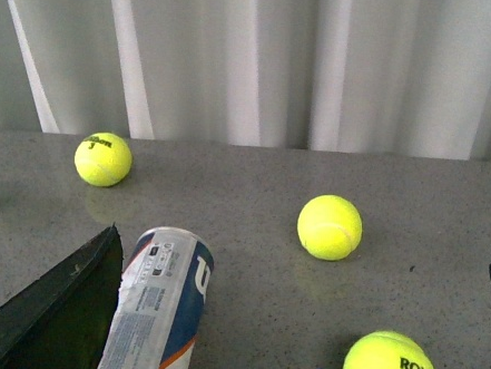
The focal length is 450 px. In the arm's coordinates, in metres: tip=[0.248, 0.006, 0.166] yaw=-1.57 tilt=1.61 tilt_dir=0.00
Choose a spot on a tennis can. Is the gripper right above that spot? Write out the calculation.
Tennis can: at (155, 318)
Spot straight below the gripper: below the picture
Offset right in the picture: about -0.090 m
Offset up in the picture: about 0.147 m
Picture right, in the arm's axes = (cos(yaw), sin(yaw)) = (cos(-1.57), sin(-1.57)) = (0.001, -1.000)
Picture up, in the arm's axes = (-sin(yaw), cos(yaw)) = (1.000, 0.001)
Move = offset right * picture right + offset up * picture up = -0.090 * (0.001, -1.000) + 0.147 * (1.000, 0.001) = (0.147, 0.090) m
Target = tip + move = (0.248, 0.006) + (0.147, 0.090) = (0.395, 0.096) m
Length of the move = sqrt(0.147^2 + 0.090^2) = 0.172 m
Lined up (within 0.02 m)? 0.172 >= 0.02, so no
